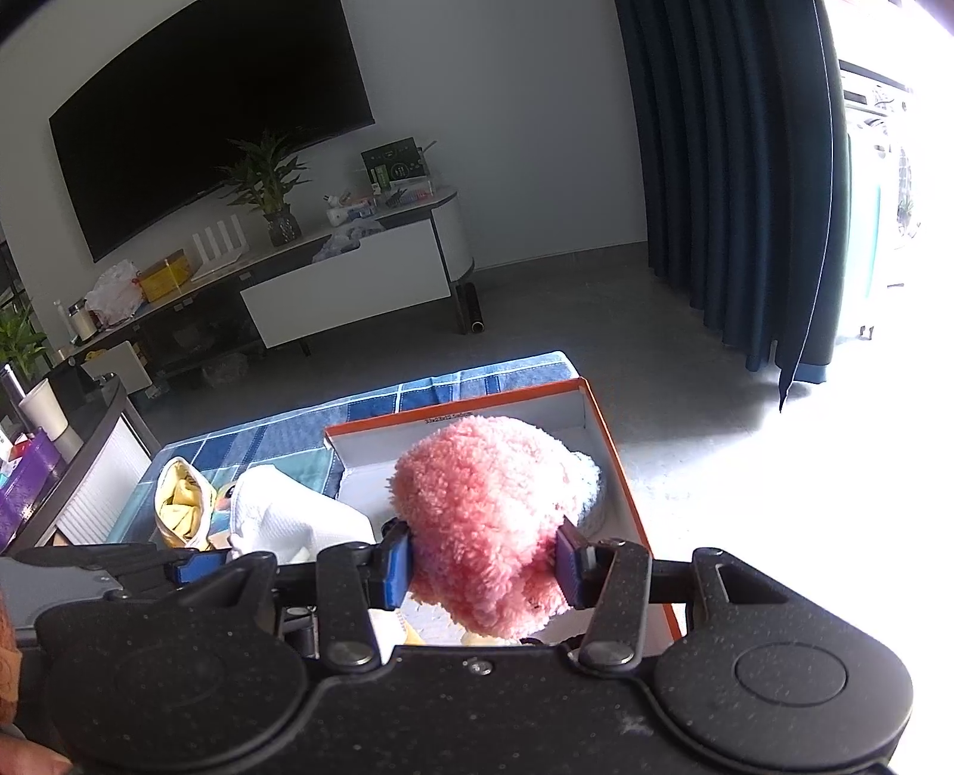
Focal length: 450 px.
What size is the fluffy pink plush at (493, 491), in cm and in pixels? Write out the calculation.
Real size ≈ 6.3 cm
Edge pixels: (455, 622), (515, 418)
Apparent size = √((515 − 455)² + (622 − 418)²) = 213 px
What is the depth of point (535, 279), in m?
1.581
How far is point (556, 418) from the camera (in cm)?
36.5
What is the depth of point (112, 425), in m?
0.592
